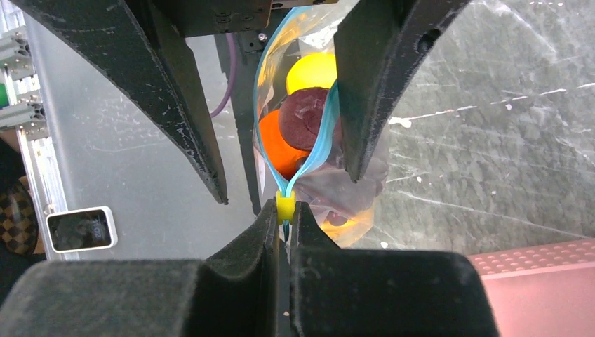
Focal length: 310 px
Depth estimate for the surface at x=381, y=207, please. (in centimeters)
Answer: 43.6 cm
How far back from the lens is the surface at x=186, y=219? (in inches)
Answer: 20.3 in
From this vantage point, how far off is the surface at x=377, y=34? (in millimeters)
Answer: 102 mm
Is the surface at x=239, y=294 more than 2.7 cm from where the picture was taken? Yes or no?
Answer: yes
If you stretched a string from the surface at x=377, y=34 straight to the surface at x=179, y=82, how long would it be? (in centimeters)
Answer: 6.6 cm
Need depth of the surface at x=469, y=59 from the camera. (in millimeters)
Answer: 389 mm
